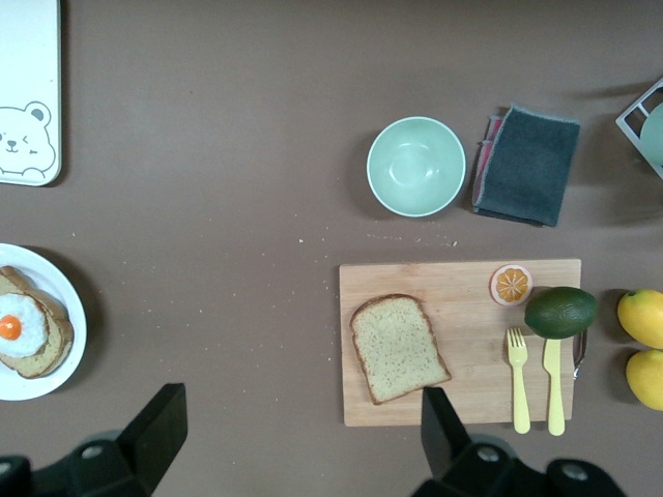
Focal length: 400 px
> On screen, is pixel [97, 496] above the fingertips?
No.
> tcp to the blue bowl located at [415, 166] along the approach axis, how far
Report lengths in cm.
Approximately 37.7 centimetres.
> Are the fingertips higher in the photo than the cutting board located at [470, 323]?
No.
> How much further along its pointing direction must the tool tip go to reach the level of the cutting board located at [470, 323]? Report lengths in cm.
Estimated 37.9 centimetres.
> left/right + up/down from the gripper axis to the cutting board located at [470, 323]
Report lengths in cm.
You'd move 20.3 centimetres right and 8.6 centimetres down.
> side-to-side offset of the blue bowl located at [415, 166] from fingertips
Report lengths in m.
Looks like 0.121 metres right.
